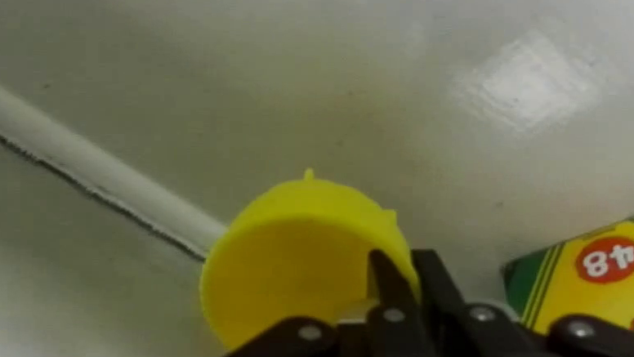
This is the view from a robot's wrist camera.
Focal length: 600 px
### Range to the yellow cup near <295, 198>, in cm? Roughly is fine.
17

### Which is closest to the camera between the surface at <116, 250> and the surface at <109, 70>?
surface at <109, 70>

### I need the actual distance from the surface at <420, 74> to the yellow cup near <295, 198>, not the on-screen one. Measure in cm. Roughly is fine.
6

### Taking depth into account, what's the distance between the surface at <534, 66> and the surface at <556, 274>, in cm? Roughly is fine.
7

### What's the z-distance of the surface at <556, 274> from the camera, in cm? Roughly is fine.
21

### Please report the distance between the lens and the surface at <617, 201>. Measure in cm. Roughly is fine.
21

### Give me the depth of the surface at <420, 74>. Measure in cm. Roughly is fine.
19

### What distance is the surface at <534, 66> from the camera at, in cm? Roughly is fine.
18

